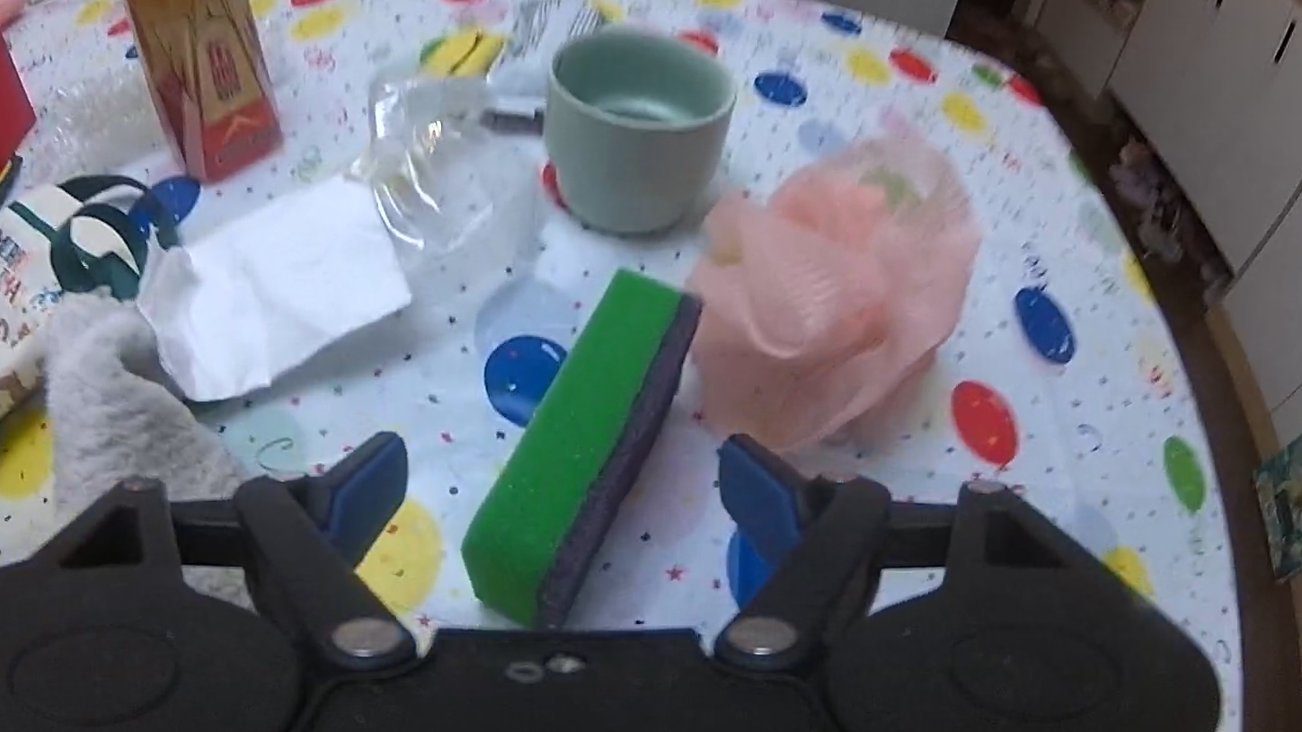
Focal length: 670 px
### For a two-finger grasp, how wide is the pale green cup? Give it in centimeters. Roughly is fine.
8 centimeters.

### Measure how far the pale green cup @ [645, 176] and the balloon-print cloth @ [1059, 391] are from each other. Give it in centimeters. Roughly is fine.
25 centimeters.

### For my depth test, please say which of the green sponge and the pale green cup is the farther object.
The pale green cup.

